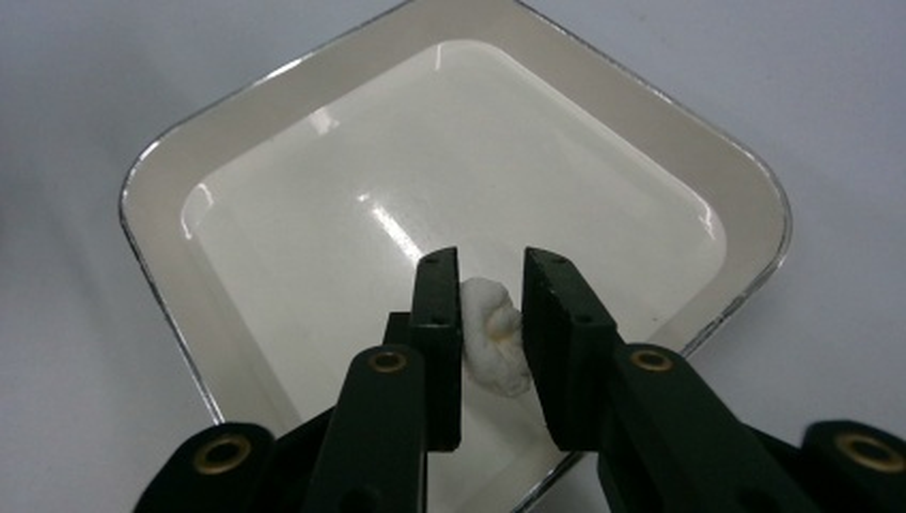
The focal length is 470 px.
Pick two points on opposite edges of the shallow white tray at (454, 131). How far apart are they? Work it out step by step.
Actual size ≈ 16.8 cm
Edge pixels: (140, 259), (728, 141)
Size in pixels = √((728 − 140)² + (259 − 141)²) = 600 px
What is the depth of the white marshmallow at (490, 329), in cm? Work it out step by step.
Actual size ≈ 2.3 cm
Edge pixels: (482, 279), (502, 395)
Size in pixels = √((502 − 482)² + (395 − 279)²) = 118 px
Depth = focal length × actual size / size in pixels = 470 × 2.3 / 118 = 9.2 cm
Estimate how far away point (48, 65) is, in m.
0.204
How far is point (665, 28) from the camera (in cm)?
18.5
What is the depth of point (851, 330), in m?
0.121
